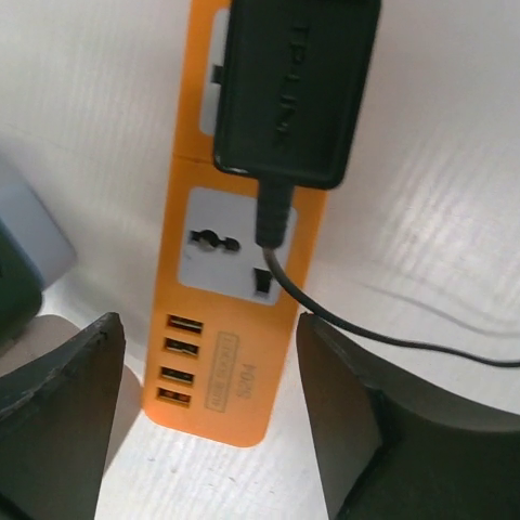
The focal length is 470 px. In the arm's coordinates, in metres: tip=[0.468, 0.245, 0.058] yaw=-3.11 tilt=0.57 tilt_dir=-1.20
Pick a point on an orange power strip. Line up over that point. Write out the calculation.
Orange power strip: at (225, 313)
Where the gripper would land: (216, 311)
Gap right in the image ≈ 0.003 m
Gap up in the image ≈ 0.000 m
Image right, in the arm's axes = (cos(yaw), sin(yaw)) = (cos(-3.11), sin(-3.11)) = (-1.000, -0.032)
Image up, in the arm's axes = (-sin(yaw), cos(yaw)) = (0.032, -1.000)
Move = gap right · image right + gap up · image up = 0.003 · (-1.000, -0.032) + 0.000 · (0.032, -1.000) = (-0.003, 0.000) m
Target = tip + move = (0.468, 0.245) + (-0.003, 0.000) = (0.465, 0.245) m
Length of the move = √((-0.003)² + 0.000²) = 0.003 m
Lined up before moving (within 0.02 m)? 0.003 < 0.02, so yes
